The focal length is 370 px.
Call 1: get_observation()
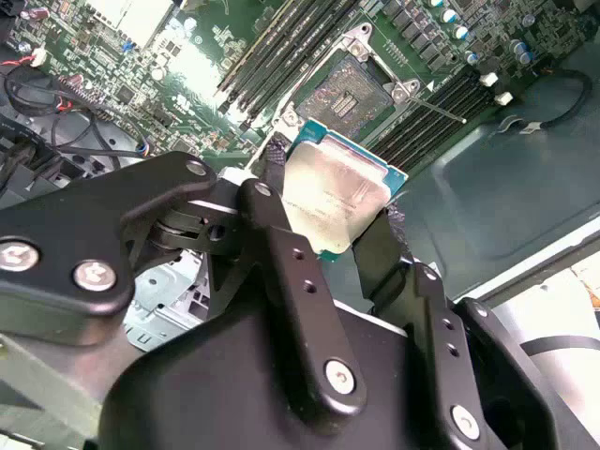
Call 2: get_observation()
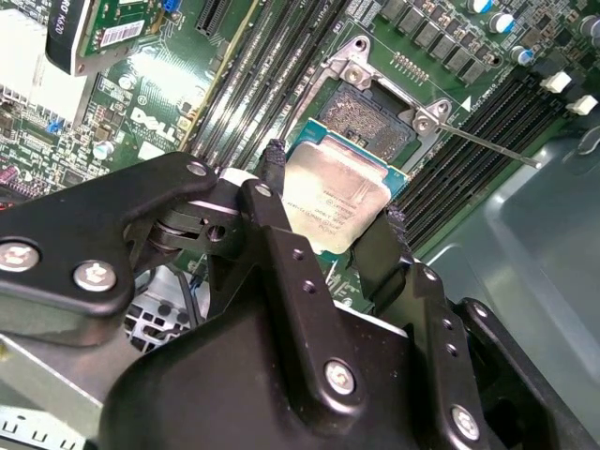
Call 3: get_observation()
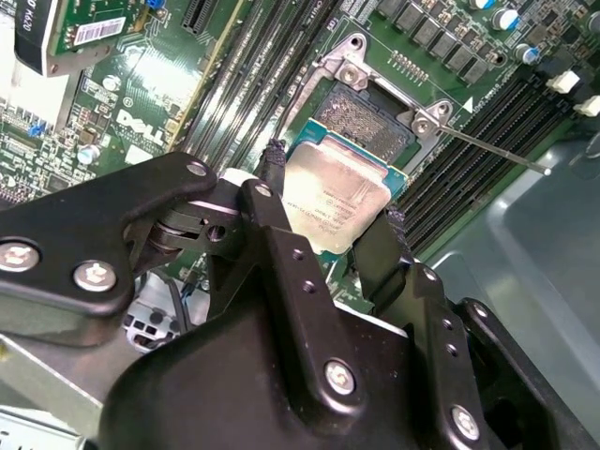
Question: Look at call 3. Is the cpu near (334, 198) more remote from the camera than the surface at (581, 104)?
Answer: no

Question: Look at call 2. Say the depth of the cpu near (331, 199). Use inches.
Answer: 5.7 inches

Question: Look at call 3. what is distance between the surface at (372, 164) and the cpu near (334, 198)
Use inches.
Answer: 0.8 inches

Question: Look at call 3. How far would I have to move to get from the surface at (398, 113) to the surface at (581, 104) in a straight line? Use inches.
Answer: 3.2 inches

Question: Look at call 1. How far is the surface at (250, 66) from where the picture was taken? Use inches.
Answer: 11.1 inches

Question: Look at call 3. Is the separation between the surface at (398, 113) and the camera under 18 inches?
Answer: yes

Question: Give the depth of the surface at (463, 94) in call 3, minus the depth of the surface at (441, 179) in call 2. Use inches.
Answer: -1.3 inches

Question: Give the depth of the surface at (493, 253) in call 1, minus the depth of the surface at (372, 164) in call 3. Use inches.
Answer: 4.1 inches

